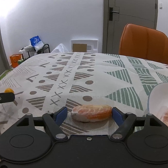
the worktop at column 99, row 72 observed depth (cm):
25.7
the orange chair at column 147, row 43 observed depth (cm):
52.3
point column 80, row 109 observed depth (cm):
14.0
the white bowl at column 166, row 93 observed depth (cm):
15.1
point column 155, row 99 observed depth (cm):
13.8
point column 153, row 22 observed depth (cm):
99.2
